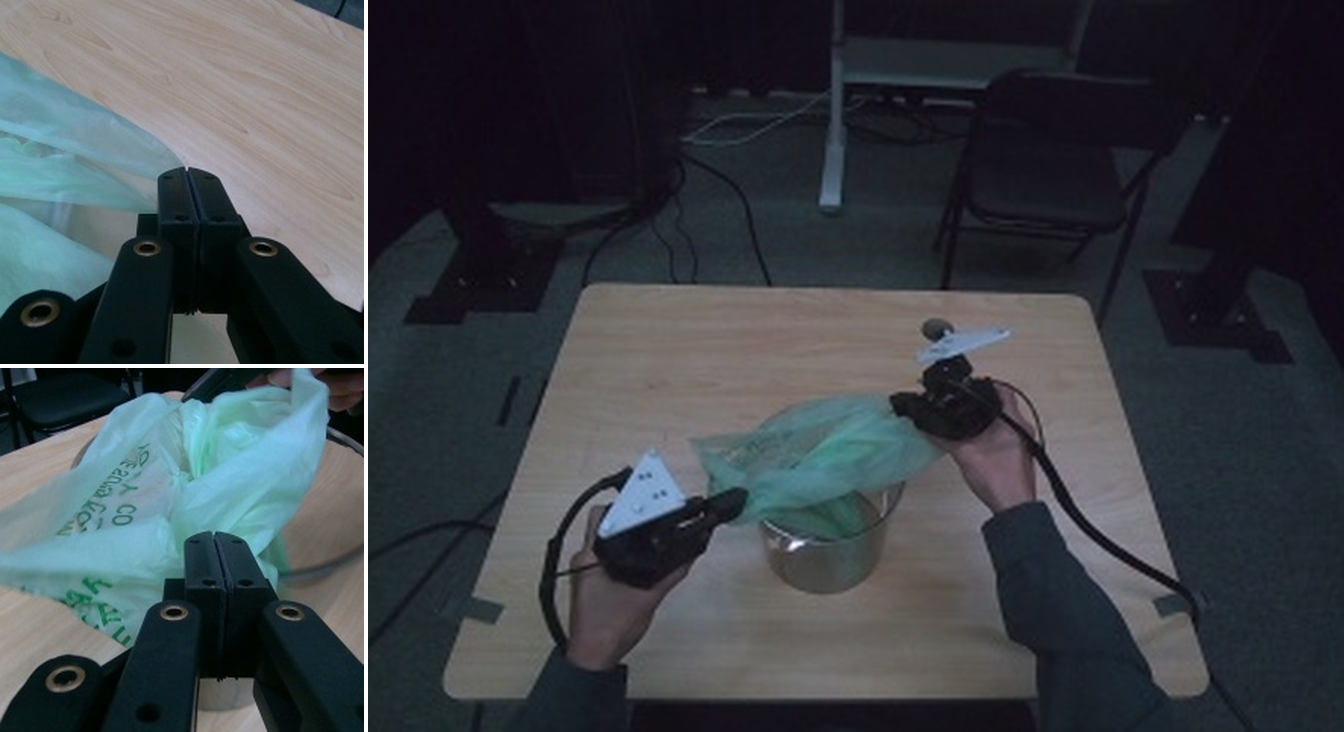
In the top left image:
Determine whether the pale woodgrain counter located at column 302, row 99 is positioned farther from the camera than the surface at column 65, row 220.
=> Yes
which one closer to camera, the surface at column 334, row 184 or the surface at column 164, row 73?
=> The surface at column 334, row 184
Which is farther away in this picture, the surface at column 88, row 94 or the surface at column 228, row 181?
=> The surface at column 88, row 94
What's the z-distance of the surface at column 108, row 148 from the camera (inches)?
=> 11.2 in
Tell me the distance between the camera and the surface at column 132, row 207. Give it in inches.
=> 10.3 in
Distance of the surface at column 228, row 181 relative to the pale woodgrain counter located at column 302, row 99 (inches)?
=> 4.5 in
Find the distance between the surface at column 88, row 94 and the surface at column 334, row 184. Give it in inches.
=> 9.3 in
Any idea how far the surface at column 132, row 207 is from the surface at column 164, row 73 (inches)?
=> 5.9 in
